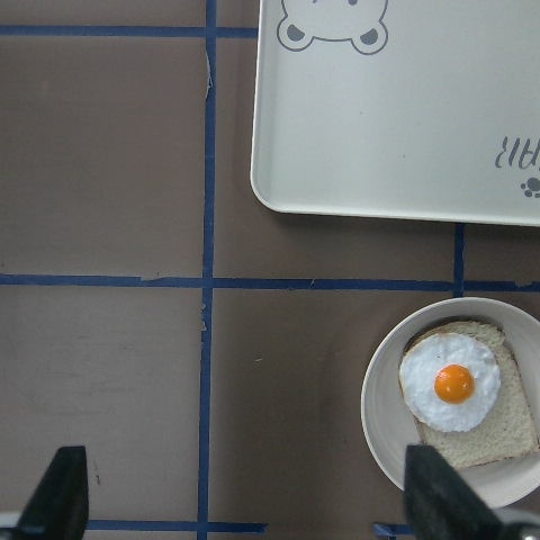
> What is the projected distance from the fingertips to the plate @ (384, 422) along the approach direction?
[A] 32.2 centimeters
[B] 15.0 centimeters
[A]
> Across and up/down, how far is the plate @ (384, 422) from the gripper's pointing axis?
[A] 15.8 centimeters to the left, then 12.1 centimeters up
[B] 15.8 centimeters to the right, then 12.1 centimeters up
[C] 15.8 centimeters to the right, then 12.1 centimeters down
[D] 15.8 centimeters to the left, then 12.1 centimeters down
[C]
